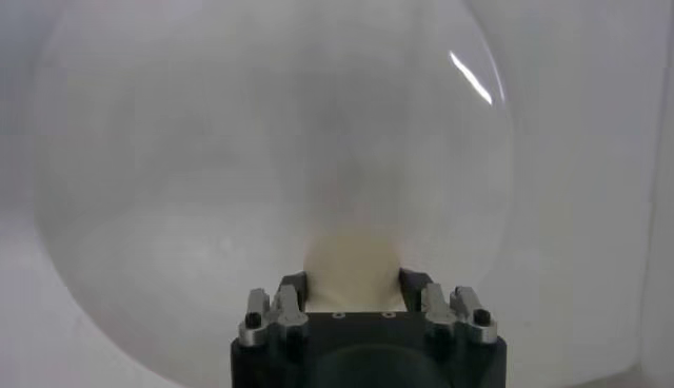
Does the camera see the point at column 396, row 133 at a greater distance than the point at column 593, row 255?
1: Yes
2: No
2: No

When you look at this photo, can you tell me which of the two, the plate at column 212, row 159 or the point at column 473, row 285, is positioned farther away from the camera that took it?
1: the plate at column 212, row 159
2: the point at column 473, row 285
2: the point at column 473, row 285

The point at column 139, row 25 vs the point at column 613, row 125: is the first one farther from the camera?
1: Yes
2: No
2: No

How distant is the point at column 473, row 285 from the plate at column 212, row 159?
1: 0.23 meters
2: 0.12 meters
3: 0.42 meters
1: 0.23 meters

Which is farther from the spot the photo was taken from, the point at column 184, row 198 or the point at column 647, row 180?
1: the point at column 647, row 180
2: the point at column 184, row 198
1: the point at column 647, row 180

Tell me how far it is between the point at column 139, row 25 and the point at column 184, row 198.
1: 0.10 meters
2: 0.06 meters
1: 0.10 meters

